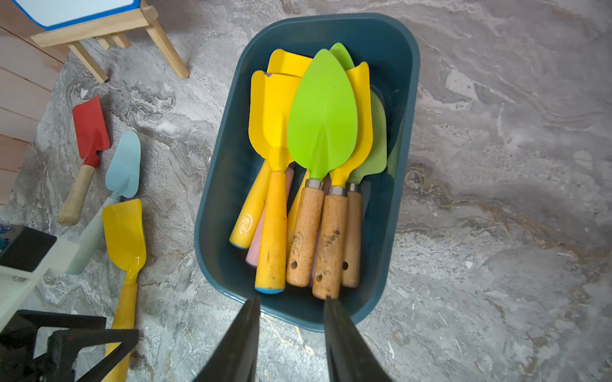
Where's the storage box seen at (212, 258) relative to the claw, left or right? Left.
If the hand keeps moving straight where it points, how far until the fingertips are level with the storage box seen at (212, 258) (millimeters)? 86 millimeters.
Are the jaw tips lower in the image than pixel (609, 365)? No.
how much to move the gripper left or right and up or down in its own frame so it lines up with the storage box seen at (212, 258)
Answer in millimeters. Left 76 millimeters / down 55 millimeters.
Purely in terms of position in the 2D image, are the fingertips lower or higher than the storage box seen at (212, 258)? Lower.
